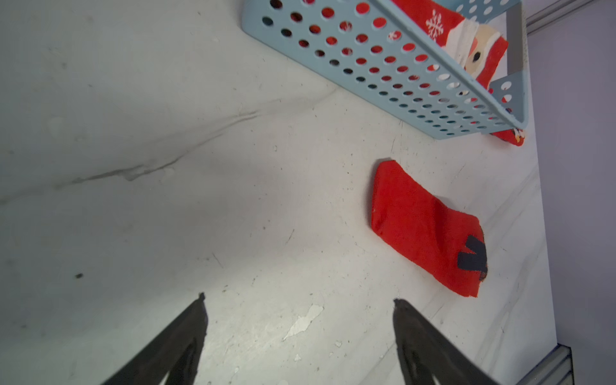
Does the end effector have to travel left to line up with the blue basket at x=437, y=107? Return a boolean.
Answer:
False
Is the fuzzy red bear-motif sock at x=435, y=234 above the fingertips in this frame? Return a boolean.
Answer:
True.
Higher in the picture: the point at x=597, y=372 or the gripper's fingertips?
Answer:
In the picture, the gripper's fingertips appear higher than the point at x=597, y=372.
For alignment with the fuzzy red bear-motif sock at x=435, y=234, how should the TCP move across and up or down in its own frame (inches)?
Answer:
Shift 6.1 inches right and 2.8 inches down.
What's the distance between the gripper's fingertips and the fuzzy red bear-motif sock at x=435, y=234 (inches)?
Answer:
8.8 inches in a straight line.
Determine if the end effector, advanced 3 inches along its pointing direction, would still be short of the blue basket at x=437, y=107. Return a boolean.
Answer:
True
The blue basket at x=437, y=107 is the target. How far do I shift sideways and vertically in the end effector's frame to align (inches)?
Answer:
It's 5.2 inches right and 2.4 inches up.
